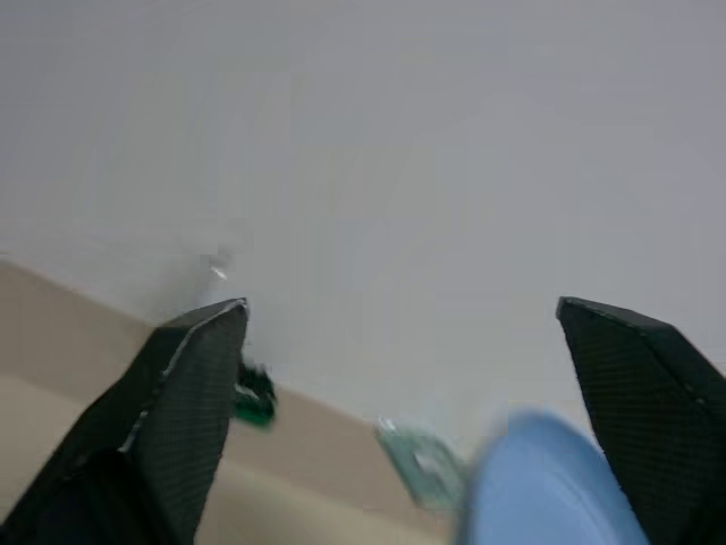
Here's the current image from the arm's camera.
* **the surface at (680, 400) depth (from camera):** 63 mm
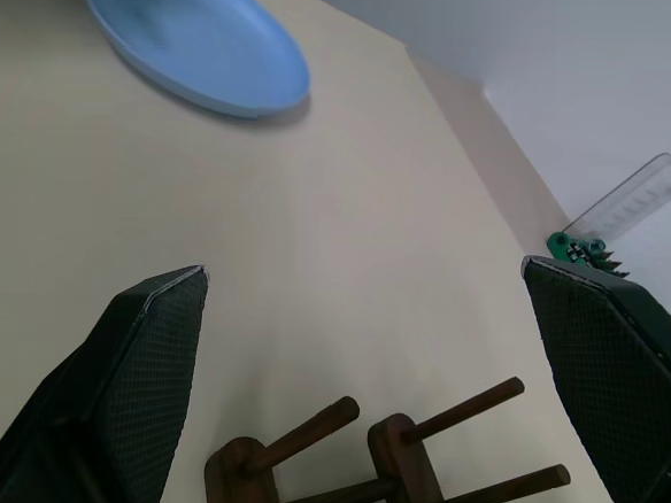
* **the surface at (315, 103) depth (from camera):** 442 mm
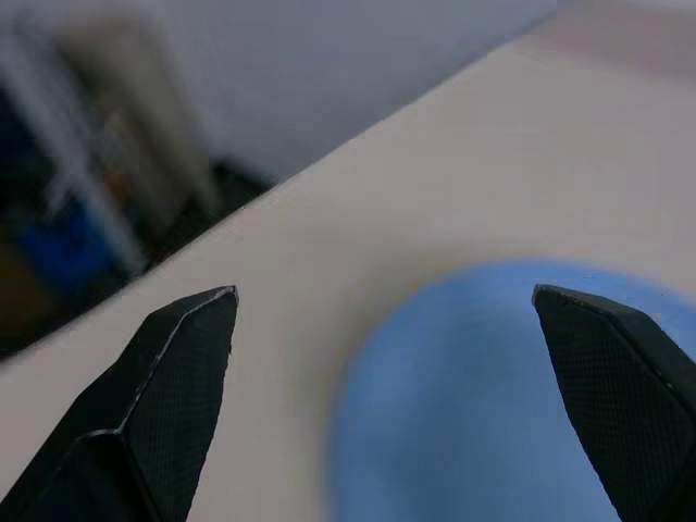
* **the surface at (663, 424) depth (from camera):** 61 mm
